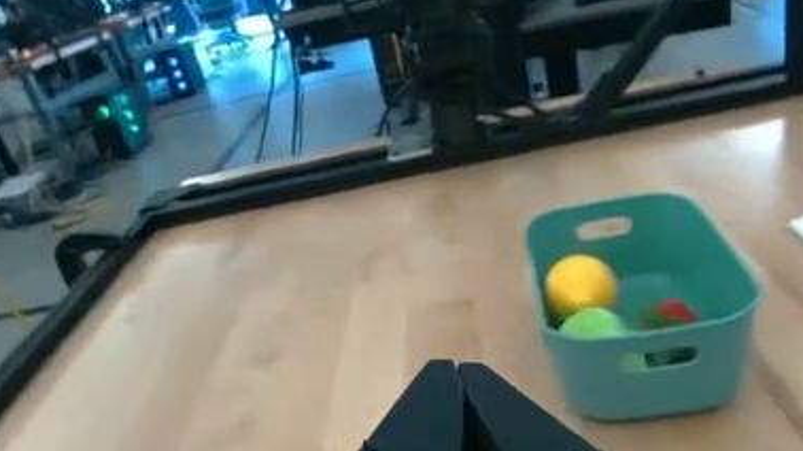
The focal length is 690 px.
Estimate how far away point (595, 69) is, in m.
1.056
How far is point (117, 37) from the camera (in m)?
4.634
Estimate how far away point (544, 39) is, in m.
1.046
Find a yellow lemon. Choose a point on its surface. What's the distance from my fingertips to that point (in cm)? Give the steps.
Where the fingertips would meet: at (464, 399), depth ≈ 11.0 cm
Yellow lemon: at (581, 281), depth ≈ 39.5 cm
Forward = object depth - fingertip depth = 39.5 - 11.0 = 28.5 cm
Right of the fingertips ≈ 9.4 cm
Down from the fingertips ≈ -1.7 cm
Distance = √(forward² + right² + down²) = √(28.5² + 9.4² + (-1.7)²) = 30.1 cm
